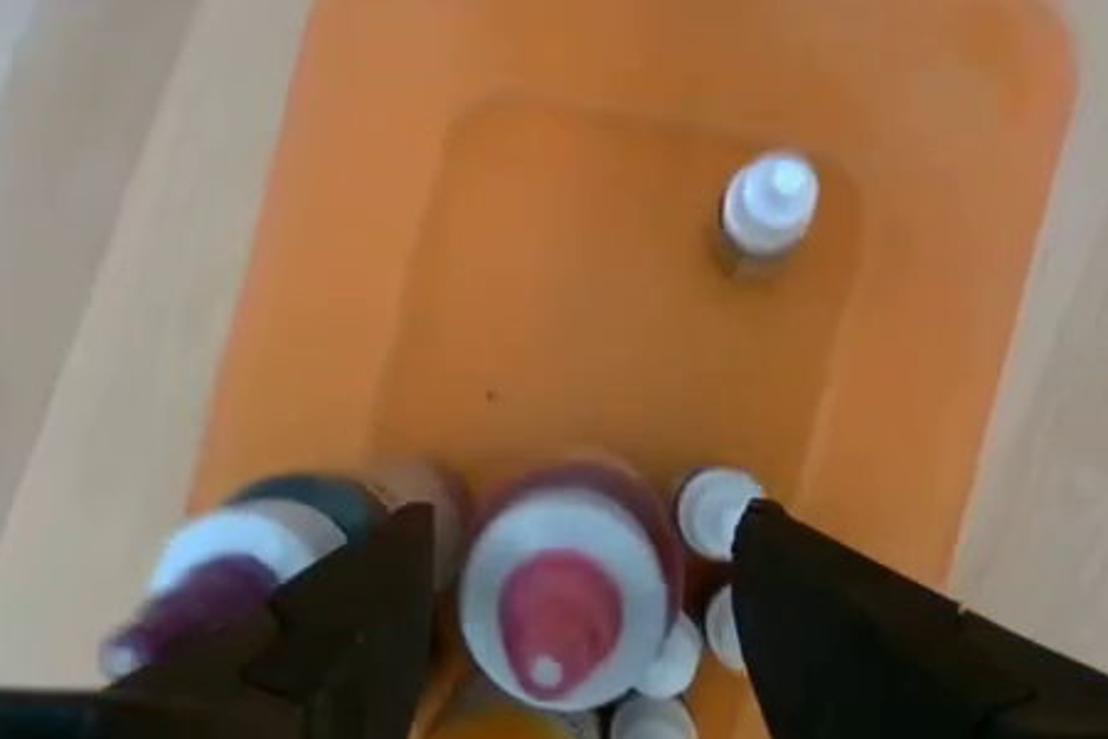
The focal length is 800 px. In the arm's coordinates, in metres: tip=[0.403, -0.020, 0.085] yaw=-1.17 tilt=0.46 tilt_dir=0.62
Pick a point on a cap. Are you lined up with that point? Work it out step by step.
Cap: pixel (717, 493)
Going straight down, the gripper lands at: (565, 543)
Offset right in the picture ≈ 0.031 m
Offset up in the picture ≈ 0.005 m
Picture right, in the arm's axes = (cos(yaw), sin(yaw)) = (cos(-1.17), sin(-1.17)) = (0.390, -0.921)
Picture up, in the arm's axes = (-sin(yaw), cos(yaw)) = (0.921, 0.390)
Move = offset right × picture right + offset up × picture up = 0.031 × (0.390, -0.921) + 0.005 × (0.921, 0.390) = (0.017, -0.027) m
Goal = tip + move = (0.403, -0.020) + (0.017, -0.027) = (0.420, -0.047) m
Length of the move = √(0.017² + (-0.027)²) = 0.032 m
Lined up (within 0.02 m)? 0.032 ≥ 0.02, so no
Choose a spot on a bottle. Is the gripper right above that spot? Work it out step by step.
Bottle: pixel (651, 725)
Going straight down, the gripper lands at: (565, 543)
Offset right in the picture ≈ 0.016 m
Offset up in the picture ≈ -0.044 m
Picture right, in the arm's axes = (cos(yaw), sin(yaw)) = (cos(-1.17), sin(-1.17)) = (0.390, -0.921)
Picture up, in the arm's axes = (-sin(yaw), cos(yaw)) = (0.921, 0.390)
Move = offset right × picture right + offset up × picture up = 0.016 × (0.390, -0.921) + (-0.044) × (0.921, 0.390) = (-0.034, -0.032) m
Goal = tip + move = (0.403, -0.020) + (-0.034, -0.032) = (0.369, -0.052) m
Length of the move = √((-0.034)² + (-0.032)²) = 0.047 m
Lined up (within 0.02 m)? 0.047 ≥ 0.02, so no
